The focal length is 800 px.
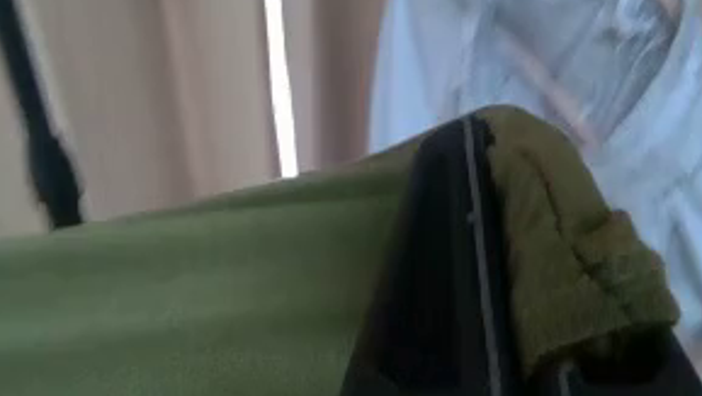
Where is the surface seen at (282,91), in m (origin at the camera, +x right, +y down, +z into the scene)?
(-0.069, -0.110, 0.815)

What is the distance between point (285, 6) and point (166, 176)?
286 mm

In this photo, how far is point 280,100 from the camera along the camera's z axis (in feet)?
2.695

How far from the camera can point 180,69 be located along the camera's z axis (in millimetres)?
832

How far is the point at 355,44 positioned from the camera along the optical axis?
786 millimetres

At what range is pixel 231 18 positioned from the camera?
2.534 feet

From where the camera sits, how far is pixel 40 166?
565mm

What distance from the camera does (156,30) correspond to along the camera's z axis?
803 millimetres

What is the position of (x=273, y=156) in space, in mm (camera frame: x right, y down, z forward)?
(-85, -46, 883)

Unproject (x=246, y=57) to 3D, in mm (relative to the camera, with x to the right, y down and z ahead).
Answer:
(-104, -142, 800)

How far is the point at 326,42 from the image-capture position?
78.2 centimetres

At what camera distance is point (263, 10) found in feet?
2.482

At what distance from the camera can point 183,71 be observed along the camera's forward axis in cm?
83.1
